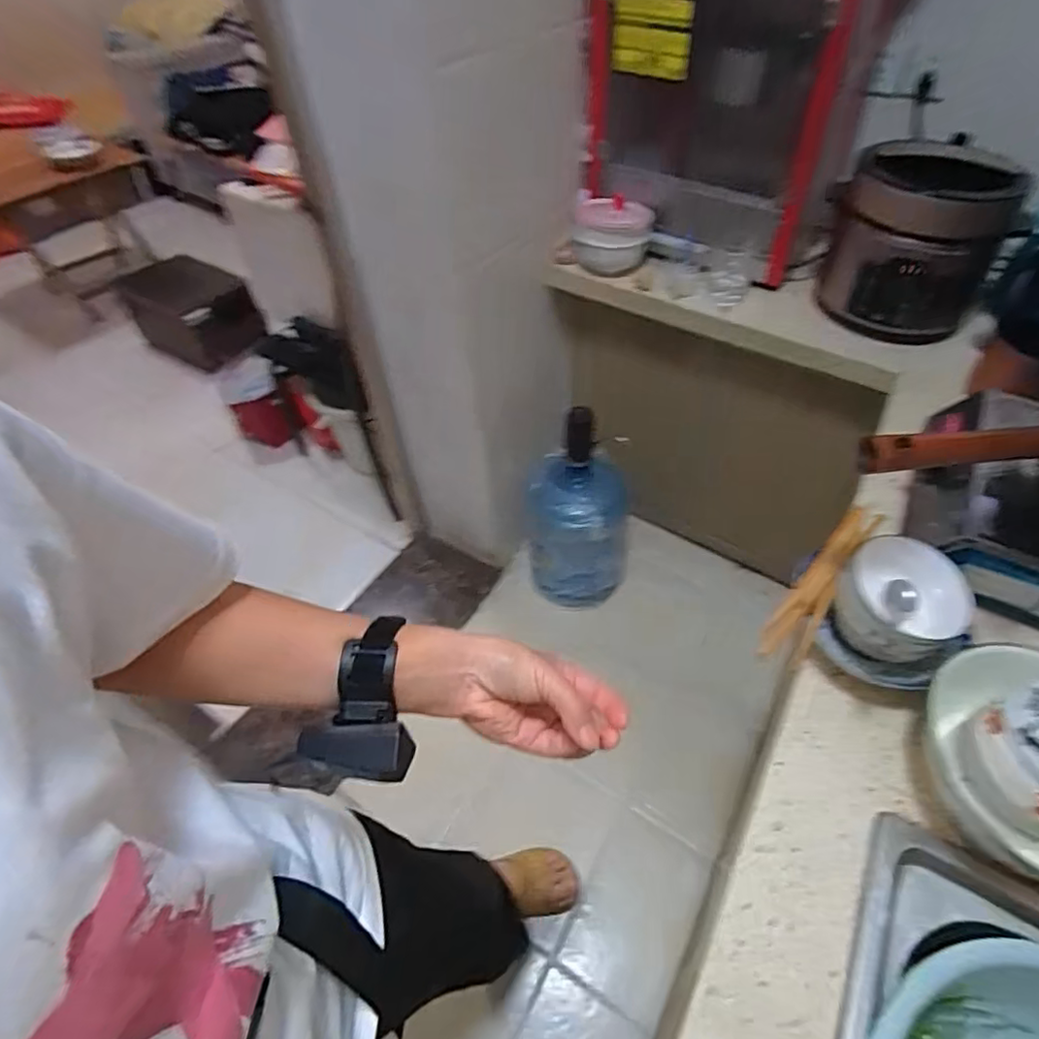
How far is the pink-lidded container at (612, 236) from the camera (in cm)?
120.2
